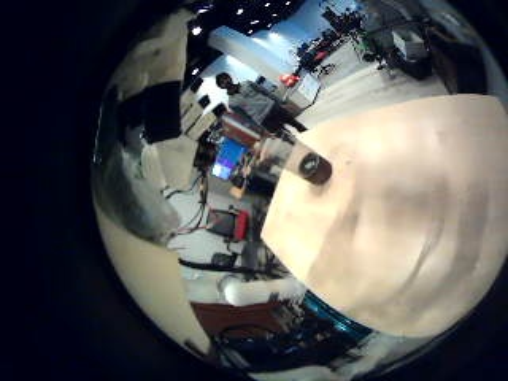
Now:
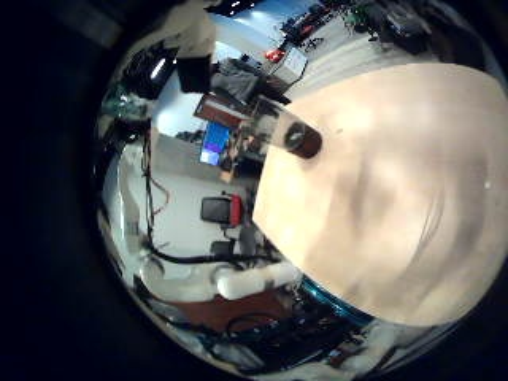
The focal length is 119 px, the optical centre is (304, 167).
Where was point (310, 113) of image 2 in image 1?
[322, 144]
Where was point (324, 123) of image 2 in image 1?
[335, 153]
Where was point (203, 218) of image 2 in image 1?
[208, 229]
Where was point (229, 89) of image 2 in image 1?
[247, 110]
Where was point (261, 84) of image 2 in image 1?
[276, 108]
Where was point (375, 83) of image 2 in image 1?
[382, 118]
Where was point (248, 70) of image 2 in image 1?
[266, 94]
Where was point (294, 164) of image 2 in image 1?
[306, 189]
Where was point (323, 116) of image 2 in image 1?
[334, 147]
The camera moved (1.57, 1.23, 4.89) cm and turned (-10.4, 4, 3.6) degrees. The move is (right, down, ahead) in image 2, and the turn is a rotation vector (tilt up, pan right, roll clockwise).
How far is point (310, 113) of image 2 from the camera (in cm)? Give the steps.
In image 1: (322, 144)
Lens distortion: small
Corrected for the turn = (322, 144) rotated by (10.4, -4, -3.6) degrees = (312, 120)
Shift in y = 120 − 113 = 7 px, too small to triangulate
Depth by eye ≈ 51.2 cm
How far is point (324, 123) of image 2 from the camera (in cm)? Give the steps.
In image 1: (335, 153)
Lens distortion: small
Corrected for the turn = (335, 153) rotated by (10.4, -4, -3.6) degrees = (326, 129)
Shift in y = 129 − 123 = 6 px, too small to triangulate
Depth by eye ≈ 43.3 cm
